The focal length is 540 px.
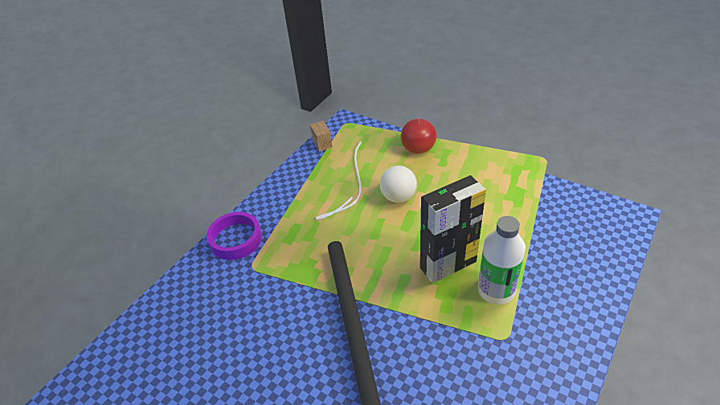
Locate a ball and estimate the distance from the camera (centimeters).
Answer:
[398, 184], 94.2 centimeters

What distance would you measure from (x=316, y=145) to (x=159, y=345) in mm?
502

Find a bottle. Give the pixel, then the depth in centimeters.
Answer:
(501, 262), 74.9 centimeters

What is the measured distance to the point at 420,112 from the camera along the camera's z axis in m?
2.43

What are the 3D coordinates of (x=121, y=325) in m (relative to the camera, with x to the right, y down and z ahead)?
(-0.371, 0.192, 0.839)

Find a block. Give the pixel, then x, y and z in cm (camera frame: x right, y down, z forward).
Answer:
(321, 136), at (-7.9, -13.4, 108.6)

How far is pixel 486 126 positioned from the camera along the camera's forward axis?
2328 millimetres

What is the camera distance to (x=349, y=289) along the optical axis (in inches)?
32.59

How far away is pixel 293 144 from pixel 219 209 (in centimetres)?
45.6

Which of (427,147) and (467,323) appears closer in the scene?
(467,323)

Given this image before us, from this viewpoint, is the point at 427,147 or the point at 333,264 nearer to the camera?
the point at 333,264

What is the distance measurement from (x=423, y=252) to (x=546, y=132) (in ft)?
5.36

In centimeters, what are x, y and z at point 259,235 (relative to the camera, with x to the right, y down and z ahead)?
(-17.4, 5.8, 93.8)

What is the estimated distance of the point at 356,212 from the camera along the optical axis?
3.207ft

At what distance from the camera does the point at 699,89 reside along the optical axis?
2.41 metres

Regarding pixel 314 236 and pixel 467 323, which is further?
pixel 314 236

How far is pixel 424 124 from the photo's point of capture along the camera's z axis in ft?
3.43

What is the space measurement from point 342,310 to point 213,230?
0.29 metres

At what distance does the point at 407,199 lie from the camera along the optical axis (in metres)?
0.97

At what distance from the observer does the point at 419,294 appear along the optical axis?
0.84m
